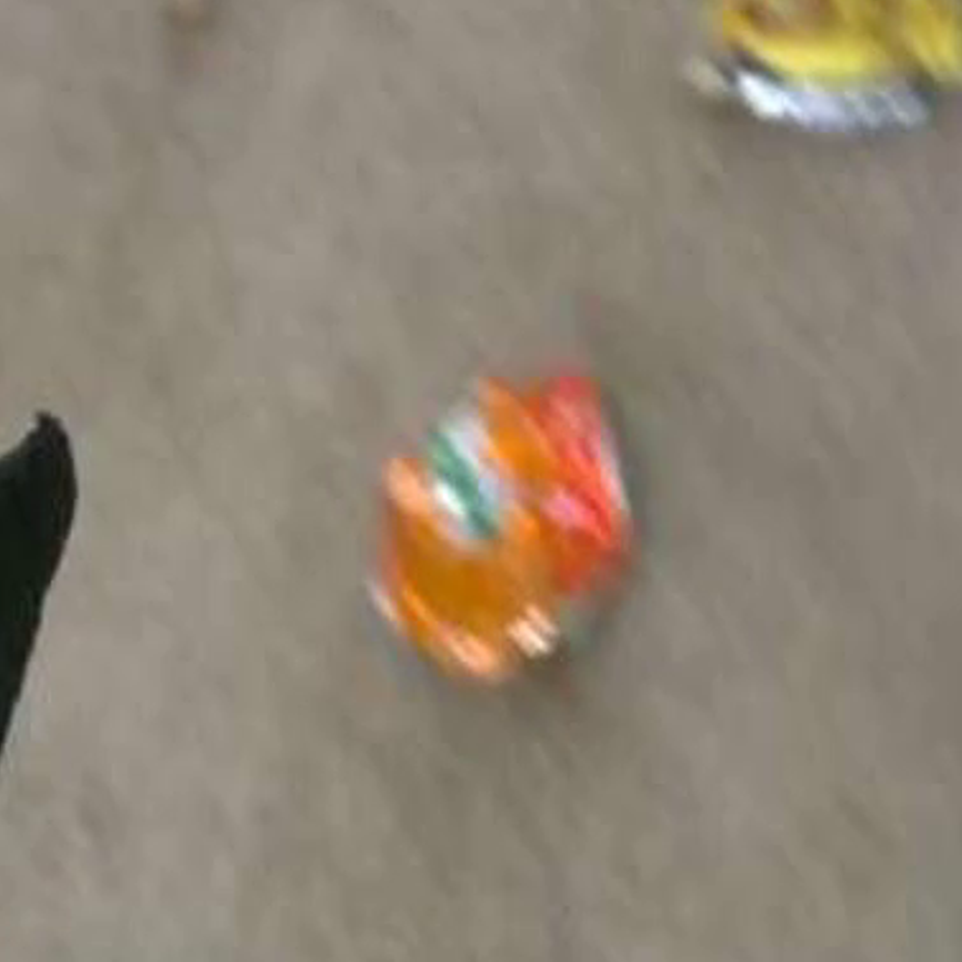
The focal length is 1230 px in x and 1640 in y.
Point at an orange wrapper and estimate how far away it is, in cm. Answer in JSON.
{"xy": [502, 522], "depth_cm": 43.1}
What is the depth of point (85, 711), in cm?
55.0
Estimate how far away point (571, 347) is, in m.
0.478
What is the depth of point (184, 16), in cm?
63.8
